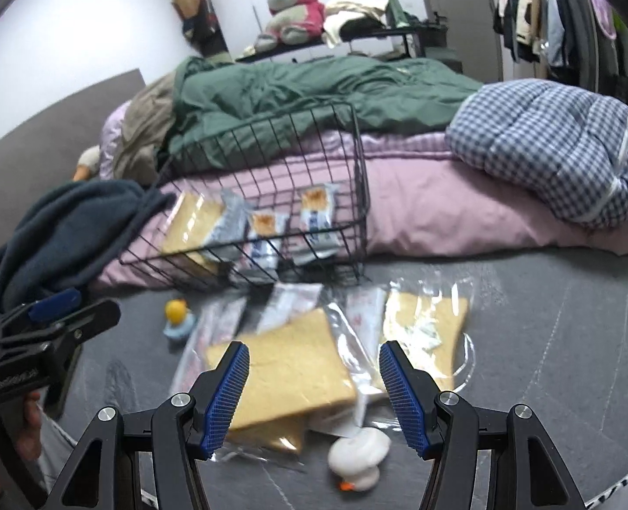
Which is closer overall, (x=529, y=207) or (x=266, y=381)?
(x=266, y=381)

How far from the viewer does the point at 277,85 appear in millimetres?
770

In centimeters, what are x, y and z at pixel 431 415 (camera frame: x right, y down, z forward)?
(3.5, 4.7, 6.4)

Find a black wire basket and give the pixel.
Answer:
(359, 164)

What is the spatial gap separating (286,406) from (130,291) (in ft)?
1.272

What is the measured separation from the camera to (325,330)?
0.213 m

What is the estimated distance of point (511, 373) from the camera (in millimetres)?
179

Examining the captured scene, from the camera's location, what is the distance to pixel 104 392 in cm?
25.2

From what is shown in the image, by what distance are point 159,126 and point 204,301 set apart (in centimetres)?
66.2

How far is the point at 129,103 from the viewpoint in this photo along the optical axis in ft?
2.602

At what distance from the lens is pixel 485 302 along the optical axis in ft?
0.784

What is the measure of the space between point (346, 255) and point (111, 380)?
1.201ft

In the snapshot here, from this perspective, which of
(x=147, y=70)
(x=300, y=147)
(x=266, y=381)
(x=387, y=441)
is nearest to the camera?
(x=387, y=441)

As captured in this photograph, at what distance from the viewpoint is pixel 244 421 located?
170mm

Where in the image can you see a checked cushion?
(553, 146)

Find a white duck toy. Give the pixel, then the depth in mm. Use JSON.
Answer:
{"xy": [359, 457], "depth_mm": 142}

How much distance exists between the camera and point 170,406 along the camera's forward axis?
0.065m

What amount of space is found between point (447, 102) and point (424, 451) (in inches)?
24.72

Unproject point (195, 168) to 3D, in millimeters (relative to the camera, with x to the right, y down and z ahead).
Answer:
(-308, -232, 635)

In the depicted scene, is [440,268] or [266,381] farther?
[440,268]
